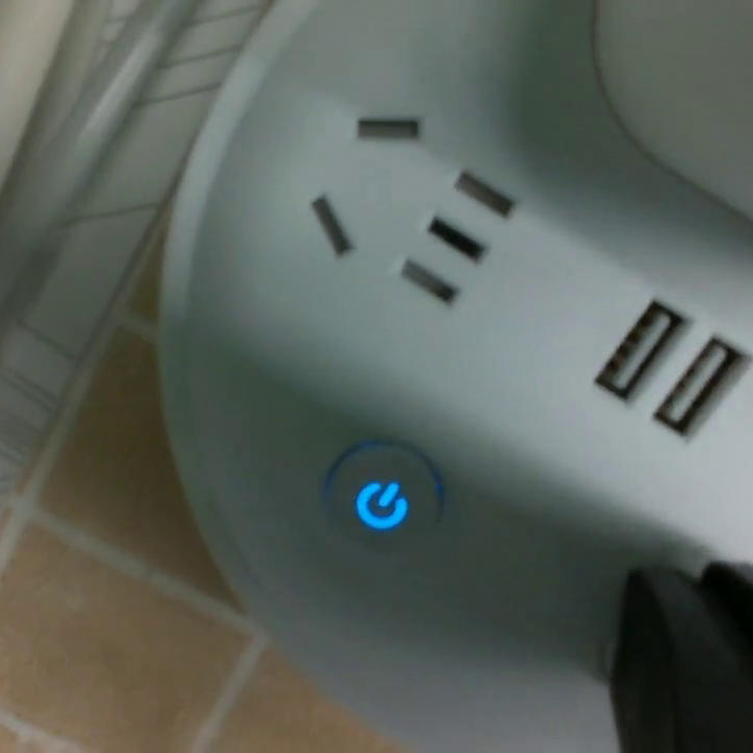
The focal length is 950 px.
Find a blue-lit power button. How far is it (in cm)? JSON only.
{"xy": [383, 482], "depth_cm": 12.5}
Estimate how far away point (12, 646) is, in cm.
17.1
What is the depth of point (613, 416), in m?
0.121
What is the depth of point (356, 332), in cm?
12.2
